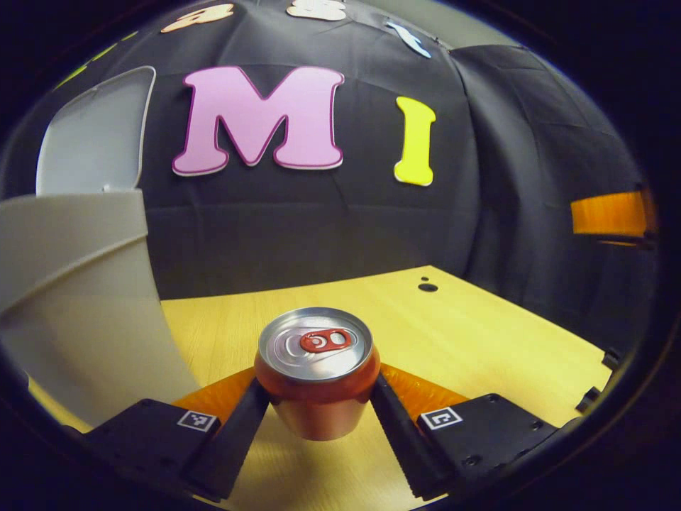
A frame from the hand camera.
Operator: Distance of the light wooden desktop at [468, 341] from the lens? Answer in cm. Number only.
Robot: 36.8
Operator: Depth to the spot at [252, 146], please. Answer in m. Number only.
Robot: 0.378
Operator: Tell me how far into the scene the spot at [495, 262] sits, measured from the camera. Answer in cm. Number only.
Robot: 67.0
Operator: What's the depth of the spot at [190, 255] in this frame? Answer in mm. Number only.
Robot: 427
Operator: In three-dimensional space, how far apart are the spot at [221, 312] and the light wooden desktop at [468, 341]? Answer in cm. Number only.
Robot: 52.6
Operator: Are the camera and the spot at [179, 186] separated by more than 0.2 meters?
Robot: yes
